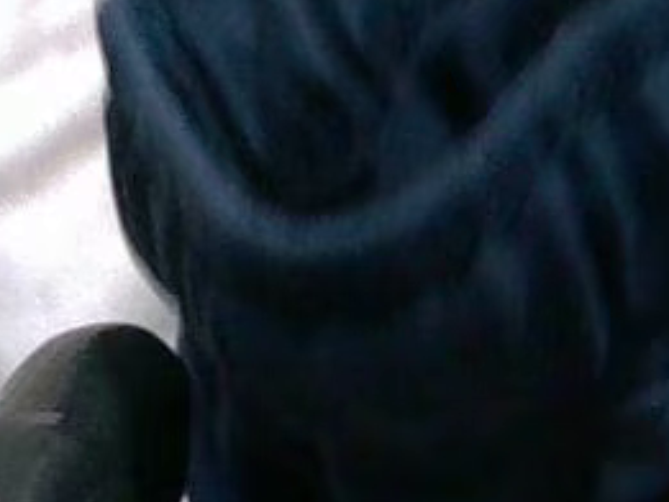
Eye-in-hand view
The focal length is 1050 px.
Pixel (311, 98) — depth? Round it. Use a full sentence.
The camera is separated from pixel (311, 98) by 4 inches.

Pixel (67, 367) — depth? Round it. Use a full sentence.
The camera is separated from pixel (67, 367) by 3 inches.

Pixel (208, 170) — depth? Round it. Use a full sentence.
The camera is separated from pixel (208, 170) by 3 inches.

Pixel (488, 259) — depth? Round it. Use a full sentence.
The camera is separated from pixel (488, 259) by 3 inches.

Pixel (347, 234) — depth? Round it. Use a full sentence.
The camera is separated from pixel (347, 234) by 3 inches.

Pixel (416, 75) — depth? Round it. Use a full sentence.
The camera is separated from pixel (416, 75) by 3 inches.

